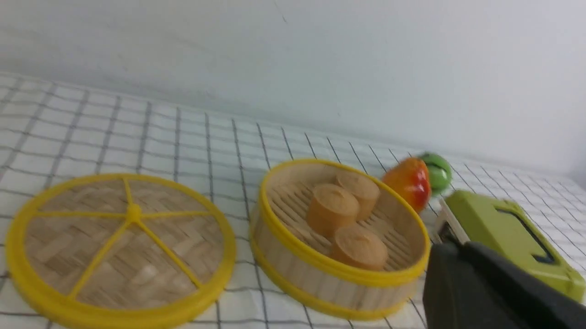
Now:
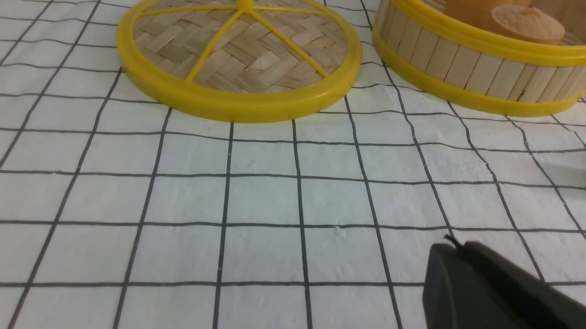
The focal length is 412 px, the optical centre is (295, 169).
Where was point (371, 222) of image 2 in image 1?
out of view
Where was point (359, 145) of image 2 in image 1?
out of view
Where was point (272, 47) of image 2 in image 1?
[154, 259]
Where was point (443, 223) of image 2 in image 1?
out of view
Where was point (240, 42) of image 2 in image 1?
[125, 255]
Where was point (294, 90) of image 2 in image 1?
[168, 304]
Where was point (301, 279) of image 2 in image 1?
out of view
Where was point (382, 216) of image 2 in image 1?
out of view
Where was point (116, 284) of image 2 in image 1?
out of view
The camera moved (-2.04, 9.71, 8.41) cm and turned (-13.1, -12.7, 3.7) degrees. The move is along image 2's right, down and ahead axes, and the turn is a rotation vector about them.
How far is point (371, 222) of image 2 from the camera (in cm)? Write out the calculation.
Same point in image 1: out of view, so can't triangulate
Depth by eye ~ 25.7 cm
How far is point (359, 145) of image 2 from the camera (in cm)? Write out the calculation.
Same point in image 1: out of view, so can't triangulate
Depth by eye ~ 30.8 cm
